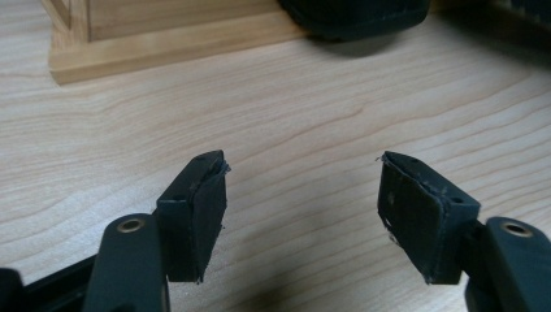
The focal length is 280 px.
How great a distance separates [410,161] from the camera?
0.09 meters

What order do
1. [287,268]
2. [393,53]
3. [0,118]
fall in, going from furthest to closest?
[393,53] → [0,118] → [287,268]

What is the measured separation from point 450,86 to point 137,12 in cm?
21.8

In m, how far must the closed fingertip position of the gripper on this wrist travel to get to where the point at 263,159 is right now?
0.04

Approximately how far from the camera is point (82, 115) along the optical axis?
0.15m

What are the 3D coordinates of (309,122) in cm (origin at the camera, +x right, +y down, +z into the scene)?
(1.9, -1.9, 15.9)

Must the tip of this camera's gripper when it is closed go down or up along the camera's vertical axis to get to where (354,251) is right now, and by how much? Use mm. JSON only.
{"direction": "down", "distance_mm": 34}

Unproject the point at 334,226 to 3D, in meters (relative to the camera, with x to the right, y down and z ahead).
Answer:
(0.027, 0.032, 0.129)

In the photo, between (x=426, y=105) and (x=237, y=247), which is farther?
(x=426, y=105)

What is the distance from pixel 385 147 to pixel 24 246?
174 mm

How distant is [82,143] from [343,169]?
0.14 metres

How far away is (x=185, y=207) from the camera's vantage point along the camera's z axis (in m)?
0.07

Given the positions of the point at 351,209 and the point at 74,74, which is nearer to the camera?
the point at 351,209

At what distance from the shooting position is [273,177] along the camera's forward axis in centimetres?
14.0

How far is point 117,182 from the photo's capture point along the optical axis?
13.5 cm

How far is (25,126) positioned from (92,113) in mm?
33

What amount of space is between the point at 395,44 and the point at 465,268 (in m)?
0.17

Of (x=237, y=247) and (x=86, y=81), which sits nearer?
(x=237, y=247)

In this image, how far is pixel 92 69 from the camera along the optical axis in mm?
164

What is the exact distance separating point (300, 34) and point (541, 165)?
0.16m

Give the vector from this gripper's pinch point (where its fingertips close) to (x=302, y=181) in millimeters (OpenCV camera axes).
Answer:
(3, 5, 26)

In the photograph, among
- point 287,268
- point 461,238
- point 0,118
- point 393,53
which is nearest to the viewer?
point 461,238

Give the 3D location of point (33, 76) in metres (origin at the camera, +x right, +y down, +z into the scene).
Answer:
(-0.144, -0.048, 0.166)

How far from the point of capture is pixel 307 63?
0.18 meters

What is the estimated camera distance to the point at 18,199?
128 millimetres

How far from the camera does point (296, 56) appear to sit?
18.8cm

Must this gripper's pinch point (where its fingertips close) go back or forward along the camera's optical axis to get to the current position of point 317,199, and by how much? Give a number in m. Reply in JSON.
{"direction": "forward", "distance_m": 0.022}
